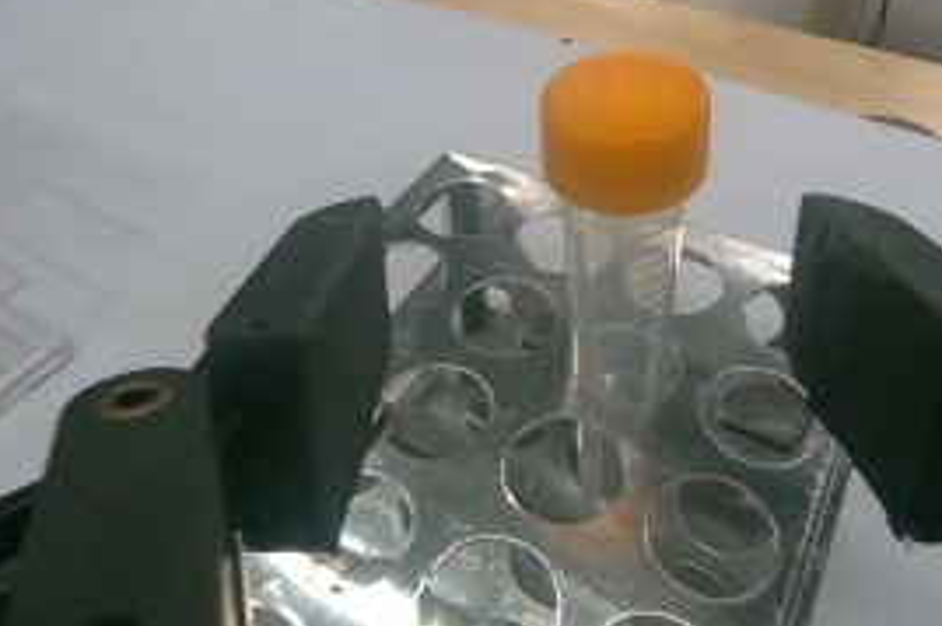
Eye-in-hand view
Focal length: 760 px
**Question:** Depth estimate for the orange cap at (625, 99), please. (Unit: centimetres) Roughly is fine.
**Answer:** Depth: 9 centimetres.

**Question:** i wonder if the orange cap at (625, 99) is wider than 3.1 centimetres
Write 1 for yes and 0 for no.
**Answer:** 0

